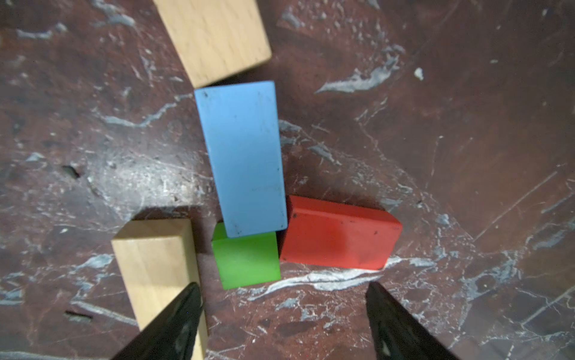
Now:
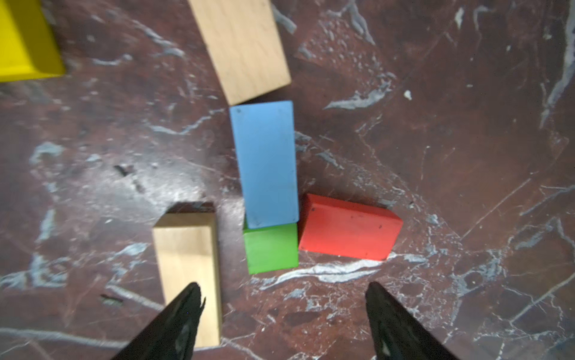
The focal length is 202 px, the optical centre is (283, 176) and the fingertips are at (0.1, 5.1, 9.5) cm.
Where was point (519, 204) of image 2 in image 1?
[541, 200]
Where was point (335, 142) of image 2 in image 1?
[331, 133]
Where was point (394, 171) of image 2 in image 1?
[400, 166]
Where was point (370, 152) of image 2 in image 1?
[373, 144]
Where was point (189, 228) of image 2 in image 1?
[156, 239]
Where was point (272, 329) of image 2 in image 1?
[264, 340]
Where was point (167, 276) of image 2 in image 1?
[135, 292]
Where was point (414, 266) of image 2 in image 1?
[421, 270]
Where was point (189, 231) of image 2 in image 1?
[155, 243]
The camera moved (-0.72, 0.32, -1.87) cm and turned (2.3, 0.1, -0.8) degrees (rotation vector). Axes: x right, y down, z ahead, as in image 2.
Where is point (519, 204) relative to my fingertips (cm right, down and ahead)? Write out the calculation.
In image 1: (541, 200)
Lens distortion: small
Corrected for the turn = (541, 200) rotated by (-2.3, -0.1, 0.8) degrees = (541, 212)
Disparity in x = 541 − 519 = 22 px
Pixels from centre = 541 − 283 = 258 px
Depth = (focal length × move right − pixels from centre × move ahead) ÷ disparity = (202 × (-0.72) − 258 × (-1.87)) ÷ 22 = (-145.44 − (-482.46)) ÷ 22 = 337.02 ÷ 22 = 15.3 cm
Right of the camera ≈ 18.0 cm
Down from the camera ≈ 2.0 cm
Offset = (right, down, depth) − fingertips = (18.0, 2.0, 15.3) − (0.1, 5.1, 9.5) = (17.9, -3.1, 5.8) cm
If I closed now, would that point be between the fingertips? no
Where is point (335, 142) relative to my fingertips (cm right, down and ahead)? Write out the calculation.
In image 1: (331, 133)
Lens distortion: small
Corrected for the turn = (331, 133) rotated by (-2.3, -0.1, 0.8) degrees = (331, 142)
Disparity in x = 331 − 335 = -4 px, too small to triangulate
Estimated depth ≈ 11.7 cm
Right of the camera ≈ 3.1 cm
Down from the camera ≈ -1.8 cm
Offset = (right, down, depth) − fingertips = (3.1, -1.8, 11.7) − (0.1, 5.1, 9.5) = (3.0, -6.9, 2.2) cm
If I closed now, would that point be between the fingertips? no
